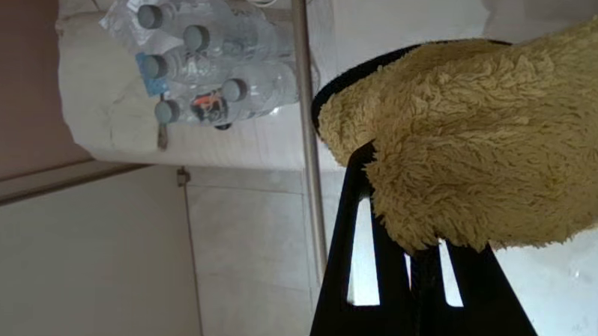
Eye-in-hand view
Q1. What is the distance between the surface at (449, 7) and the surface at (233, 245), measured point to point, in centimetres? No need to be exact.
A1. 143cm

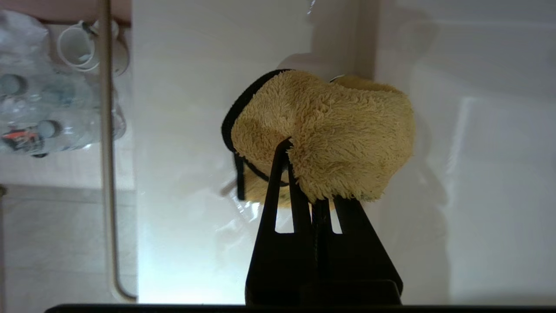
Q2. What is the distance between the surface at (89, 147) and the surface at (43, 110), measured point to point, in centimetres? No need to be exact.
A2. 23cm

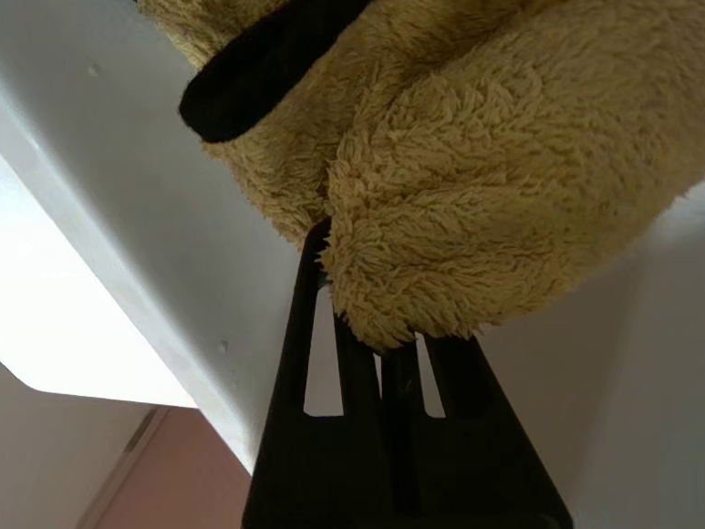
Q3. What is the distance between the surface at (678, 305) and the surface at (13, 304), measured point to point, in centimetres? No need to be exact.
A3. 30cm

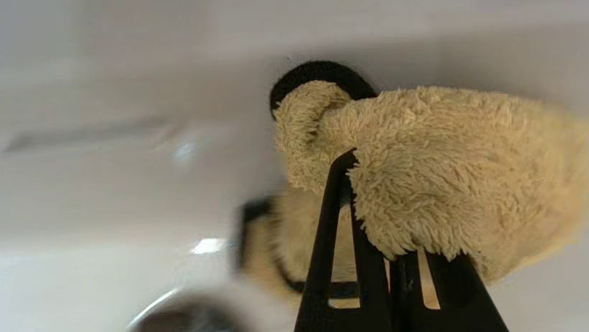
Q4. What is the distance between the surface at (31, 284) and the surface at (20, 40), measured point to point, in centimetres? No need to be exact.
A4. 13cm

